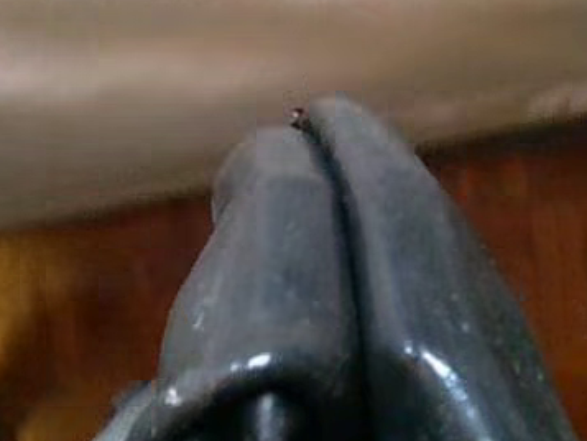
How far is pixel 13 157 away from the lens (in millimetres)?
232

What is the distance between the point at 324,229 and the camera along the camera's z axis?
66 mm

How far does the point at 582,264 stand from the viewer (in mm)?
740

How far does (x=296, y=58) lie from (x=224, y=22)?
0.026m

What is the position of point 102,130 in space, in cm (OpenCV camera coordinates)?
(-6.5, -3.0, 22.3)

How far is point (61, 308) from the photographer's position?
656 mm

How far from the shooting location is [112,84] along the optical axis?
20.5cm

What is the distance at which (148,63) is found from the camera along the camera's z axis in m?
0.199

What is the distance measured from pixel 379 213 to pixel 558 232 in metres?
0.731

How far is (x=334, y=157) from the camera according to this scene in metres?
0.079

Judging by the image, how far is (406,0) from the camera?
7.35 inches

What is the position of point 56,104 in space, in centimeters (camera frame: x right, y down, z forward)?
(-7.6, -3.7, 21.1)

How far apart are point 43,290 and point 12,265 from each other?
0.041m

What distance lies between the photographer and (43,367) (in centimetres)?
66.3

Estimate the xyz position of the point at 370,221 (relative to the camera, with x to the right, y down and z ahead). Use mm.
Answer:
(8, 0, 67)
